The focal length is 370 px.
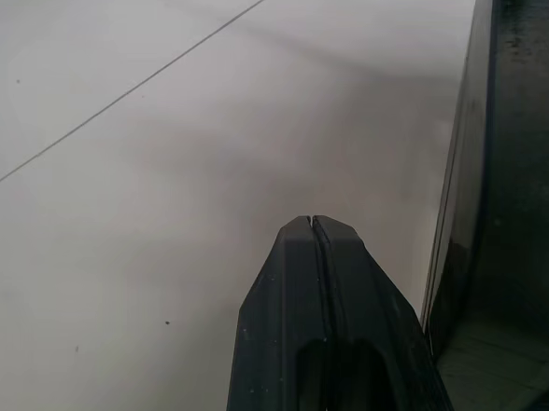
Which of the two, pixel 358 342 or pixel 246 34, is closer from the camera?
pixel 358 342

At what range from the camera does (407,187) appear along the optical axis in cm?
16.7

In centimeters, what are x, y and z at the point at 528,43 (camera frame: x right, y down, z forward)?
(5.2, -3.3, 7.4)

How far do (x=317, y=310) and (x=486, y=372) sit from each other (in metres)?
0.034

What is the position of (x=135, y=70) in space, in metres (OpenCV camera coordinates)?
(-0.085, -0.083, 0.224)

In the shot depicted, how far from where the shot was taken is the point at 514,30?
0.256 feet

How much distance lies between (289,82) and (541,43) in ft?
0.511

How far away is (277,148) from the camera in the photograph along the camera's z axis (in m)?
0.182

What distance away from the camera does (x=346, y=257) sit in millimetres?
71

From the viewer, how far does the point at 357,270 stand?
68mm

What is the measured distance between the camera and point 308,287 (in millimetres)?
66

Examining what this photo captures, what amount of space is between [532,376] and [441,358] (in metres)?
0.014

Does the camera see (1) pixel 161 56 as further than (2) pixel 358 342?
Yes

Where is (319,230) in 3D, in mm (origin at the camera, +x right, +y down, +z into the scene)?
(10, 5, 81)

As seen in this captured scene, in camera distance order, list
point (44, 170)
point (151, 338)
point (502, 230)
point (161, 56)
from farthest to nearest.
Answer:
point (161, 56)
point (44, 170)
point (151, 338)
point (502, 230)

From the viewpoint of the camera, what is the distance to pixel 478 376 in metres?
0.068

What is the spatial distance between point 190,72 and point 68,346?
16.4 cm

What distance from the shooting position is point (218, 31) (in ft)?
0.839

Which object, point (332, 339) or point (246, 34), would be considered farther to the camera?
point (246, 34)

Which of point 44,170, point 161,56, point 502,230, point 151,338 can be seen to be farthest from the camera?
point 161,56

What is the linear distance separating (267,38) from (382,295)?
0.225m

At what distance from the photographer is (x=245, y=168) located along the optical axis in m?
0.173

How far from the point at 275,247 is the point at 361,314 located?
0.95 inches
